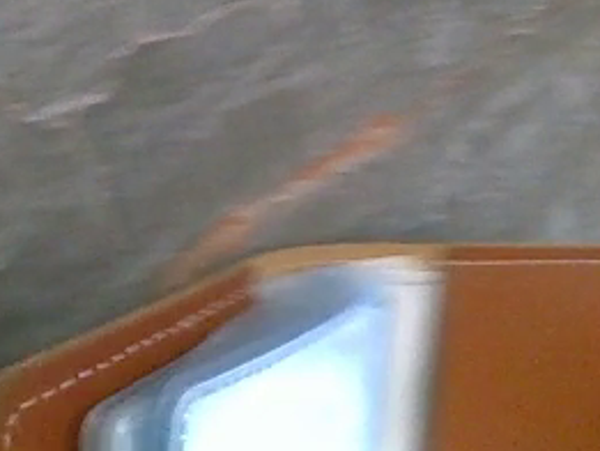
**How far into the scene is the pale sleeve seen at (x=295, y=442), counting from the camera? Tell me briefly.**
About 12.2cm from the camera.

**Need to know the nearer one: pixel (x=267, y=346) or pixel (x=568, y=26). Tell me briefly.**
Closer: pixel (x=267, y=346)

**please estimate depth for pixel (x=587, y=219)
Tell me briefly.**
Approximately 20.4cm.

